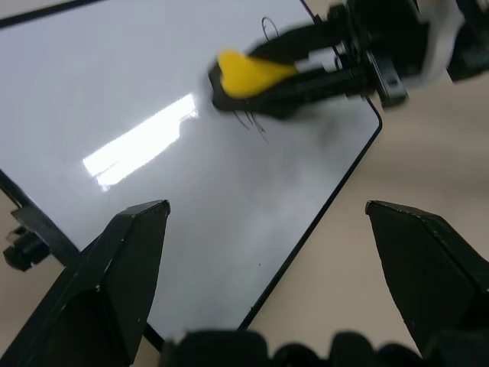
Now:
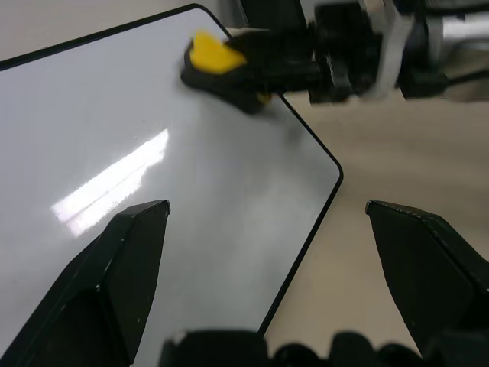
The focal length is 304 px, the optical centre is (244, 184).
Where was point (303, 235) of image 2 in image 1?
[341, 167]
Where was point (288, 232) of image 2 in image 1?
[329, 163]
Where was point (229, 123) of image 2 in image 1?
hidden
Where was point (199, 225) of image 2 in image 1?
[258, 142]
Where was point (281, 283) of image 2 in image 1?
[321, 202]
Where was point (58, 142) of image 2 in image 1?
[151, 56]
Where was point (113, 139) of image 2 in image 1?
[192, 60]
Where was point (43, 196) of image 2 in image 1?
[142, 98]
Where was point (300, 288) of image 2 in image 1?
[336, 210]
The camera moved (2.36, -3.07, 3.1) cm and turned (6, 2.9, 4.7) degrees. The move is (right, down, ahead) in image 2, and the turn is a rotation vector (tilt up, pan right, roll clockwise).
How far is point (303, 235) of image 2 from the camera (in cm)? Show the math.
Same point in image 1: (341, 167)
Lens distortion: small
Without the rotation = (341, 167) rotated by (-6, -2.9, -4.7) degrees = (324, 192)
Parallax in y = 192 - 235 = -43 px
Pixels from centre = 192 - 184 = 8 px
Depth = (focal length · move down - pixels from centre · move ahead) / parallax = (304 · (-3.07) - 8 · 3.1) / (-43) = (-933.28 - 24.8) / (-43) = -958.08 / (-43) = 22.3 cm
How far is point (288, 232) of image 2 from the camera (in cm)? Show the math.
Same point in image 1: (329, 163)
Lens distortion: small
Without the rotation = (329, 163) rotated by (-6, -2.9, -4.7) degrees = (312, 189)
Parallax in y = 189 - 232 = -43 px
Pixels from centre = 189 - 184 = 5 px
Depth = (focal length · move down - pixels from centre · move ahead) / parallax = (304 · (-3.07) - 5 · 3.1) / (-43) = (-933.28 - 15.5) / (-43) = -948.78 / (-43) = 22.1 cm
